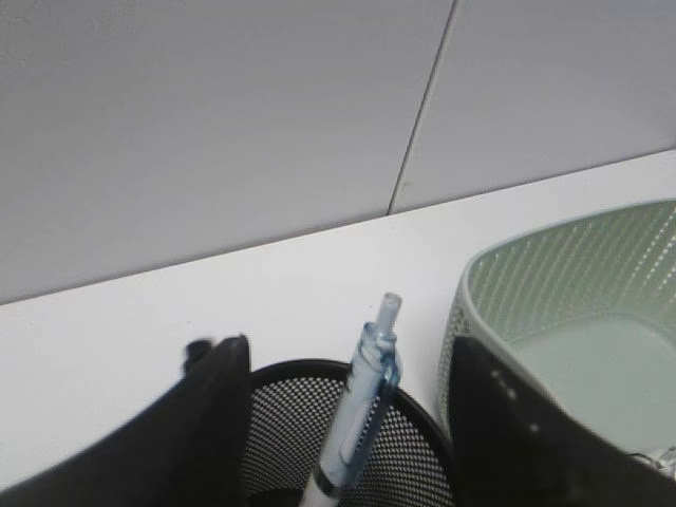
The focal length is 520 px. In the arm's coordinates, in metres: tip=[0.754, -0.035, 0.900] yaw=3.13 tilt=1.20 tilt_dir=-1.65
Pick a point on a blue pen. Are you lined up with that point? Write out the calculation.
Blue pen: pixel (364, 418)
Going straight down, the gripper lands at: (313, 484)
Offset right in the image ≈ 0.013 m
Offset up in the image ≈ 0.014 m
Image right, in the arm's axes = (cos(yaw), sin(yaw)) = (cos(3.13), sin(3.13)) = (-1.000, 0.012)
Image up, in the arm's axes = (-sin(yaw), cos(yaw)) = (-0.012, -1.000)
Move = offset right * image right + offset up * image up = 0.013 * (-1.000, 0.012) + 0.014 * (-0.012, -1.000) = (-0.013, -0.014) m
New position = tip + move = (0.754, -0.035) + (-0.013, -0.014) = (0.741, -0.049) m
Distance to move = sqrt((-0.013)^2 + (-0.014)^2) = 0.019 m
Lined up (within 0.02 m)? 0.019 < 0.02, so yes
